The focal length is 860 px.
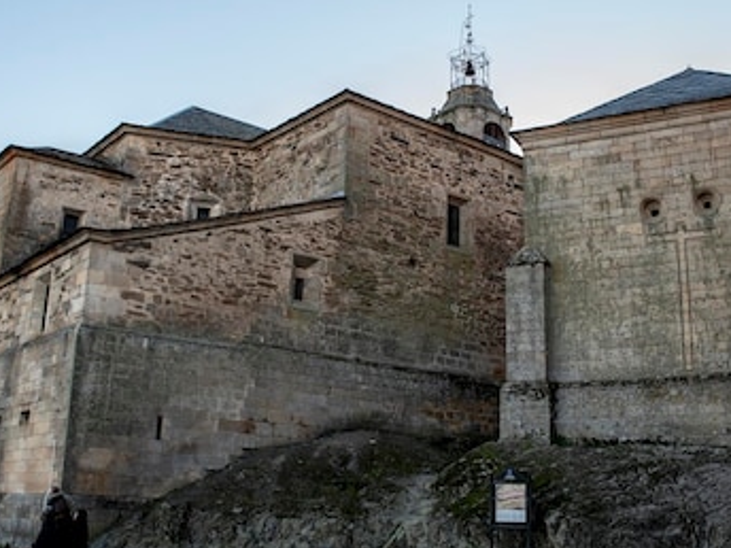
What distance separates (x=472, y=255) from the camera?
21.3 meters

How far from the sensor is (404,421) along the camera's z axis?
1868 cm

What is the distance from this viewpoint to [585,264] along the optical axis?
52.3ft

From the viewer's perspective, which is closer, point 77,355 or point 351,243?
point 77,355

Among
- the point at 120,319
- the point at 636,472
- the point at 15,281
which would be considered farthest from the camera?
the point at 15,281

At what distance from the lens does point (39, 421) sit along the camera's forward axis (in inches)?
602

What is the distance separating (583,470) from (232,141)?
13686 millimetres

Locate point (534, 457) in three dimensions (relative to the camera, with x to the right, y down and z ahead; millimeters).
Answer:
(2749, 2981, 13931)

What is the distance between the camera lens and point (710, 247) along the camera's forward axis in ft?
49.0

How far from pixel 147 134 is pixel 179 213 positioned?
2.14 metres

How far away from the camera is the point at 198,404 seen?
1571 cm

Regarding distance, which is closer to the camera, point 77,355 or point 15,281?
point 77,355

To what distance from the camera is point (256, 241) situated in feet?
56.4

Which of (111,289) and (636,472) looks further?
(111,289)

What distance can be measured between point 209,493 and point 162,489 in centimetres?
98

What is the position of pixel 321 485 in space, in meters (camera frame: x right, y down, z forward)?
(-0.73, 3.61, 14.81)

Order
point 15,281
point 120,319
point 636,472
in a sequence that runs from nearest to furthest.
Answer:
point 636,472
point 120,319
point 15,281

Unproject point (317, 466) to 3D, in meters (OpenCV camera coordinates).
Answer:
(-0.83, 3.39, 15.29)

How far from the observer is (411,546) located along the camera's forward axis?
1319cm

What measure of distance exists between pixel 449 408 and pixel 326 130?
7063 millimetres

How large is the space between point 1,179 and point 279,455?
10.4 m

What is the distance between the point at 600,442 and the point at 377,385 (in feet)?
17.4

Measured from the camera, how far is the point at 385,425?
18317 millimetres
